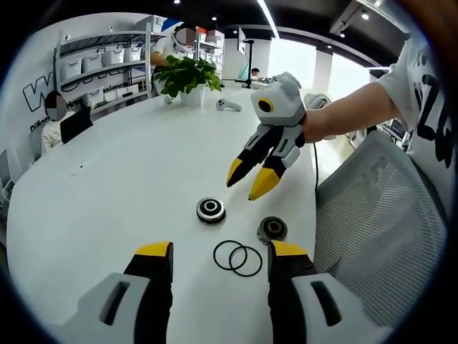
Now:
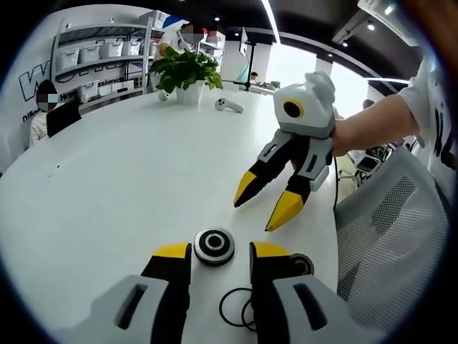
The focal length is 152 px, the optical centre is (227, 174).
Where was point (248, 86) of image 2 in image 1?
[249, 83]
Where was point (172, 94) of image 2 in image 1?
[177, 98]
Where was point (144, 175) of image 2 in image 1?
[159, 167]
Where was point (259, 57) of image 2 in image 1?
[259, 53]
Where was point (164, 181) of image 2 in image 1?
[175, 170]
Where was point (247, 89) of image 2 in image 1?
[248, 86]
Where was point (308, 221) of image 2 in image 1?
[288, 196]
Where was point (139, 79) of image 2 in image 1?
[143, 83]
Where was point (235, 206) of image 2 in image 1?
[228, 186]
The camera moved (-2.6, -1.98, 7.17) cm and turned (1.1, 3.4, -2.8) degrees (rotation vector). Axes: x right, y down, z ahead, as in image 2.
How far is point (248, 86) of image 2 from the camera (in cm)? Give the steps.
Match in image 1: (249, 83)
Lens distortion: too large to triangulate
Depth by eye ~ 176.3 cm
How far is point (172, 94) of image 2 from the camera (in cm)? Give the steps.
Match in image 1: (177, 98)
Lens distortion: too large to triangulate
Depth by eye ~ 86.6 cm
